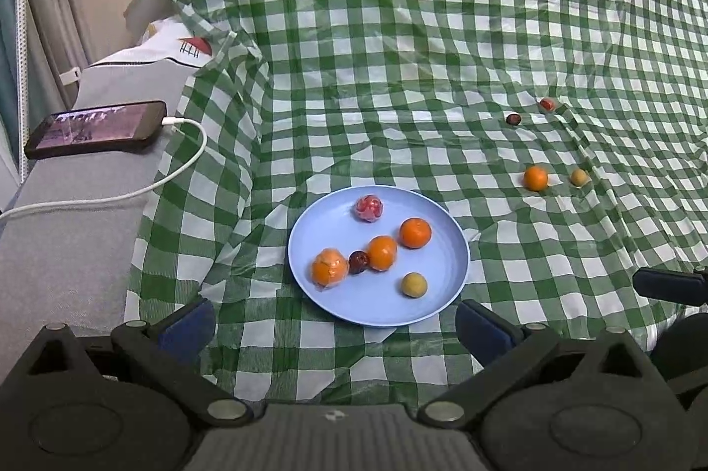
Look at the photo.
Between the light blue plate at <369, 298> and the orange fruit at <416, 231>, which is tinier in actual size?
The orange fruit
Would a person carrying the phone at <131, 126> over to the orange fruit at <416, 231> have to move it toward the right or the left side of the photo?
Right
Relative to the phone at <131, 126>, which way is the light blue plate at <369, 298> in the photo: right or left?
Right
